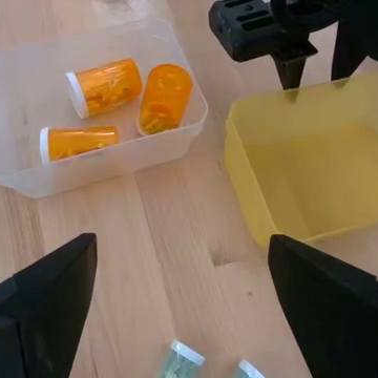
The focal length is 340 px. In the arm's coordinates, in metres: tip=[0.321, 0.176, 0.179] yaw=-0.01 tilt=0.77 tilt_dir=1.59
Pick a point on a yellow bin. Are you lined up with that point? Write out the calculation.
Yellow bin: pixel (324, 167)
Going straight down, the gripper lands at: (174, 301)
Offset right in the image: about 0.155 m
Offset up in the image: about 0.128 m
Image right, in the arm's axes = (cos(yaw), sin(yaw)) = (cos(-0.01), sin(-0.01)) = (1.000, -0.010)
Image up, in the arm's axes = (-sin(yaw), cos(yaw)) = (0.010, 1.000)
Move = offset right * image right + offset up * image up = 0.155 * (1.000, -0.010) + 0.128 * (0.010, 1.000) = (0.156, 0.126) m
Goal = tip + move = (0.321, 0.176) + (0.156, 0.126) = (0.477, 0.302) m
Length of the move = sqrt(0.156^2 + 0.126^2) = 0.201 m
Lined up (within 0.02 m)? 0.201 >= 0.02, so no
